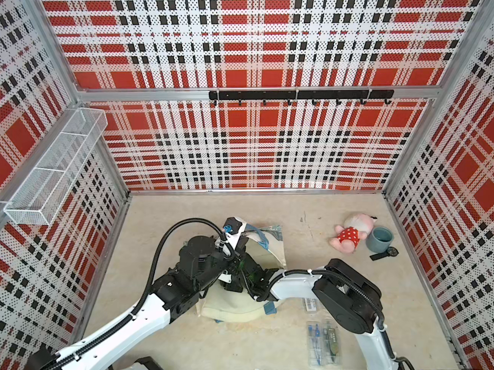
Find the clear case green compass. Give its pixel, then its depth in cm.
(331, 334), 83.2 cm
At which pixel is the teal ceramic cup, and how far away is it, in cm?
(379, 238), 103.8 cm
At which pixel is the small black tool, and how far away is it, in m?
(391, 251), 1.031 m
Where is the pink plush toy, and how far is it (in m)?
(355, 228), 1.020 m
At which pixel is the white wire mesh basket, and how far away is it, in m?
(81, 134), 0.786 m
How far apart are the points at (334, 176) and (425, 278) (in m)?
0.532
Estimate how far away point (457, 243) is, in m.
0.875
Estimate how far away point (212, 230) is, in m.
0.614
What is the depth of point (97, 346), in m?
0.444
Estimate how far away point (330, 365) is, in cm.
79.7
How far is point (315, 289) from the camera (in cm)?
54.4
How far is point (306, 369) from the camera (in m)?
0.793
